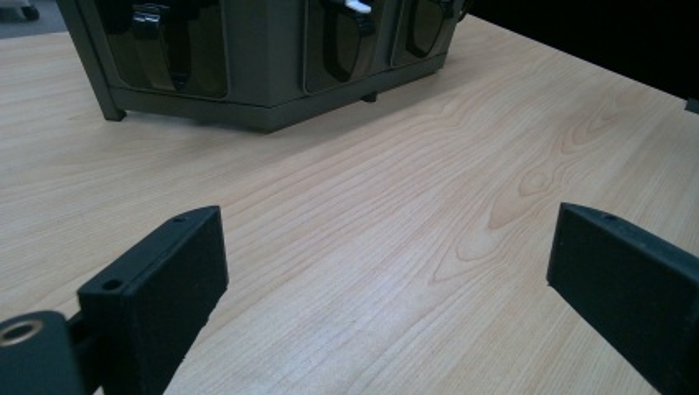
[request] distance from camera to pixel [119, 376]? [mm] Digits only.
[reply] 59
[request] Along the viewing direction, how far away is pixel [333, 94]? [mm] Digits only.
[reply] 332
[request] Say the depth of pixel [33, 223]. [mm] Digits only.
[reply] 213
[request] What's the depth to pixel [192, 208]? [mm] Digits only.
[reply] 232
[request] From where the camera stands, is pixel [315, 157] or pixel [50, 214] closer?
[reply] pixel [50, 214]
[request] What's the distance from my viewpoint to pixel [539, 326]? [mm] Digits only.
[reply] 199
[request] How far are pixel [33, 223] and pixel [315, 157] from each other? [mm] Digits only.
[reply] 185
[request] What distance is there between pixel [192, 208] and pixel [119, 376]? [mm] Digits only.
[reply] 186
